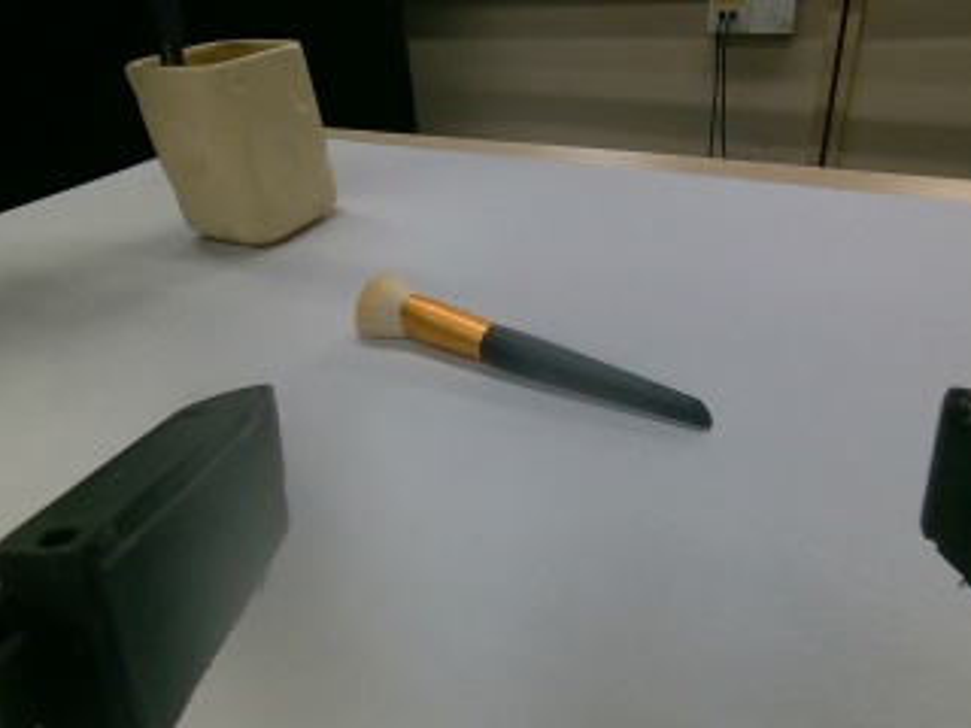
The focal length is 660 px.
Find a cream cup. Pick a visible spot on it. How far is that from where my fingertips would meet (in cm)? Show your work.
Where the fingertips would meet: at (594, 401), depth ≈ 11.2 cm
Cream cup: at (235, 138), depth ≈ 37.4 cm
Forward = object depth - fingertip depth = 37.4 - 11.2 = 26.2 cm
Right of the fingertips ≈ -18.4 cm
Down from the fingertips ≈ -13.5 cm
Total distance = sqrt(forward^2 + right^2 + down^2) = sqrt(26.2^2 + (-18.4)^2 + (-13.5)^2) = 34.7 cm
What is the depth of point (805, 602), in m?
0.18
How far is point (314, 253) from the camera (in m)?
0.40
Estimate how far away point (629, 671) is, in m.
0.17
